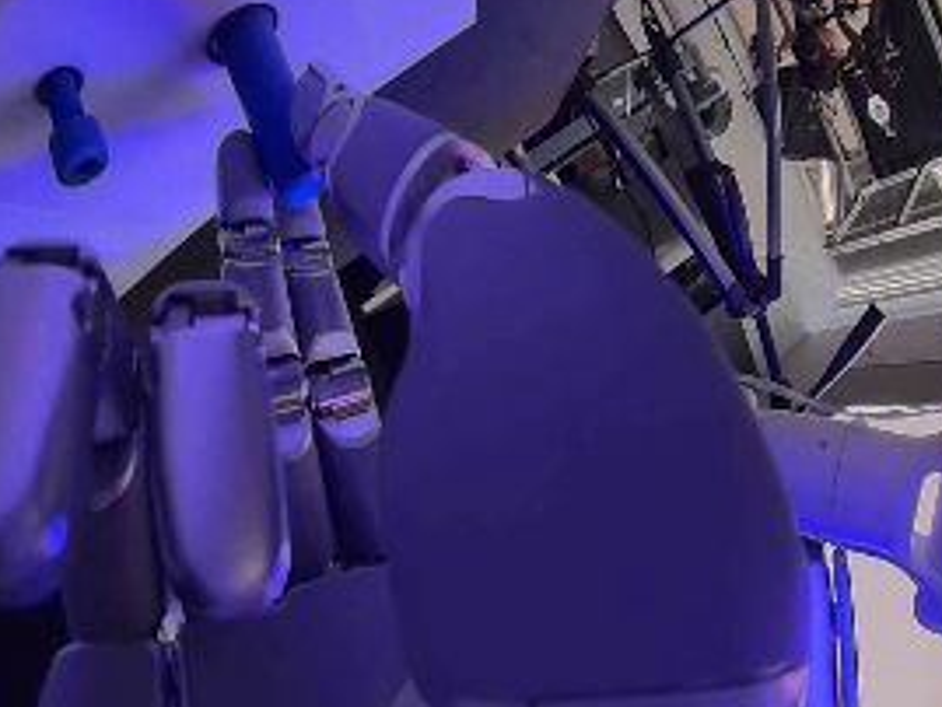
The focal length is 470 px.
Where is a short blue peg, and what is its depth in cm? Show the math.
Pixel: (68, 124)
Opposite edges: (60, 69), (86, 185)
Size in the image = √((86 − 60)² + (185 − 69)²) = 119 px
True size ≈ 2.4 cm
Depth = focal length × true size ÷ size in the image = 470 × 2.4 ÷ 119 = 9.5 cm
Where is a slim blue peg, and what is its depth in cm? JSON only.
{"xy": [260, 92], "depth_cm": 11.3}
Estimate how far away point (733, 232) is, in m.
0.557
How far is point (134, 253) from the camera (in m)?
0.200
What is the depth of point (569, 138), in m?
1.231
